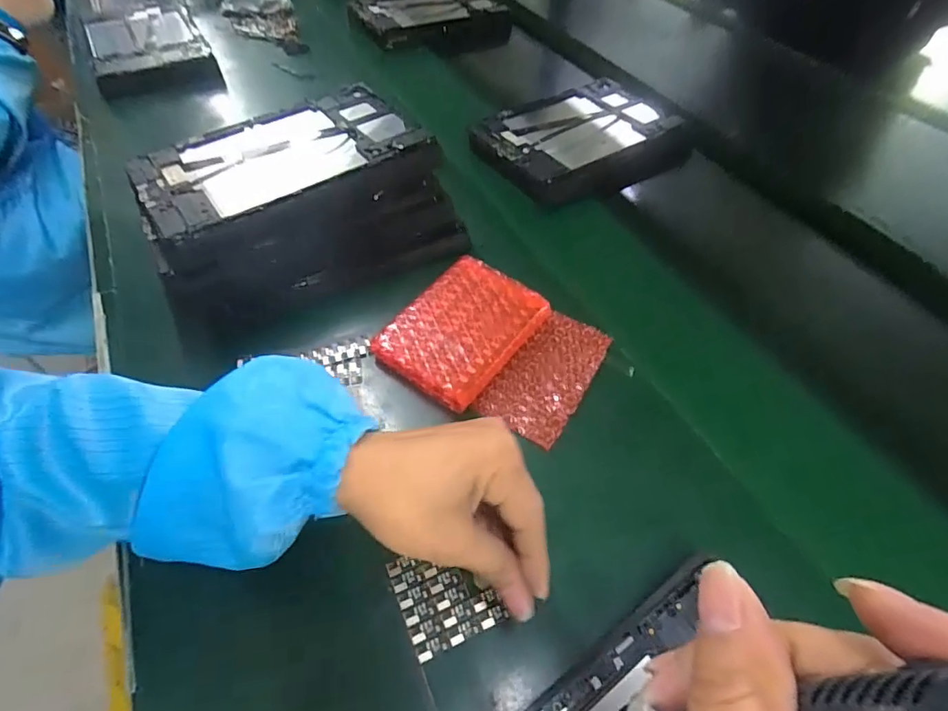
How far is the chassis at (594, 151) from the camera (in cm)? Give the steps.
Opposite edges: (502, 175), (679, 116)
Actual span ≈ 23.1 cm
Span in the image = √((679 - 502)² + (175 - 116)²) = 187 px
Focal length ≈ 500 px
Distance from the camera = focal length · actual span / span in the image = 500 · 23.1 / 187 = 61.8 cm
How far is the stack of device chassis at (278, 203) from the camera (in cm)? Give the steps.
Opposite edges: (152, 248), (440, 150)
Actual span ≈ 28.5 cm
Span in the image = √((440 - 152)² + (248 - 150)²) = 304 px
Distance from the camera = focal length · actual span / span in the image = 500 · 28.5 / 304 = 46.9 cm
